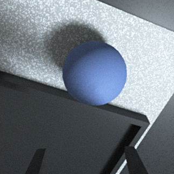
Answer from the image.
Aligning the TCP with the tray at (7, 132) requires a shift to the left.
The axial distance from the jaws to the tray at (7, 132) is 7 centimeters.
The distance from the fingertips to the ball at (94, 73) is 6 centimeters.
